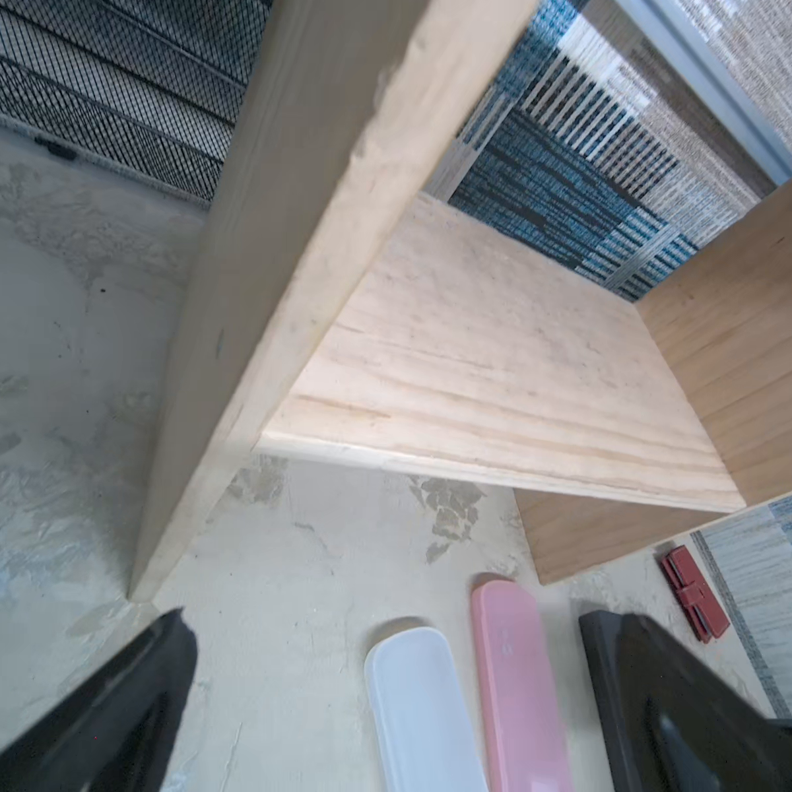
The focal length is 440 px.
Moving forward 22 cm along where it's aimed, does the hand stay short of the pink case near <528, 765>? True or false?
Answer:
false
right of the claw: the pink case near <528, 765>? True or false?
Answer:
true
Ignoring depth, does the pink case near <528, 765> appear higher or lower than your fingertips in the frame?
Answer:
lower
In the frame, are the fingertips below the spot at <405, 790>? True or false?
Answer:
false
